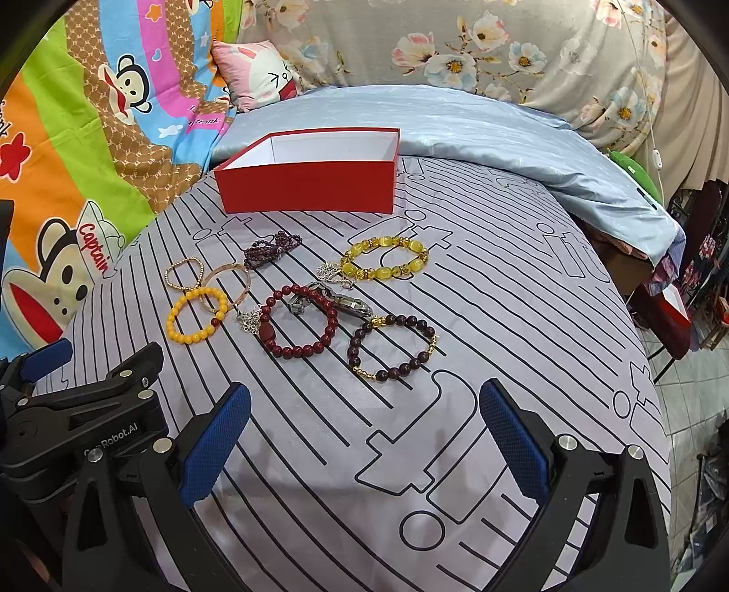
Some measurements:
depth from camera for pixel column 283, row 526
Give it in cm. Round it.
12 centimetres
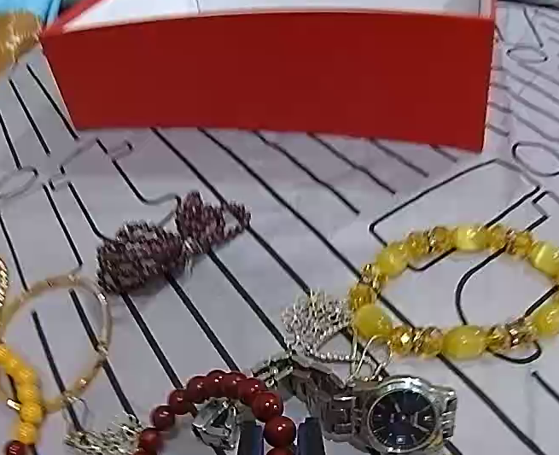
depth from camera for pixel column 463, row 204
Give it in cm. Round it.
21 centimetres
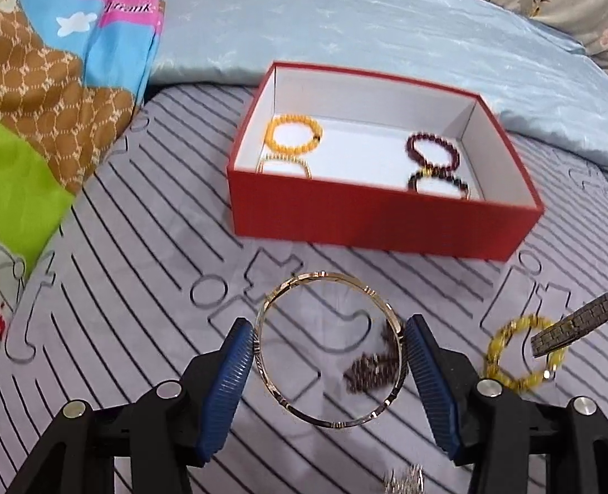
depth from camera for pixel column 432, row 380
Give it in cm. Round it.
8 centimetres
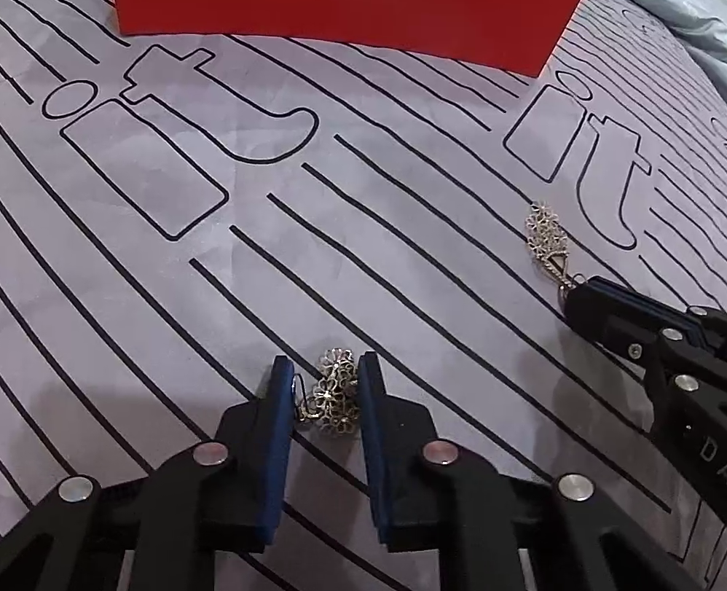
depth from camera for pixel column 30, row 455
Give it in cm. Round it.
10 centimetres
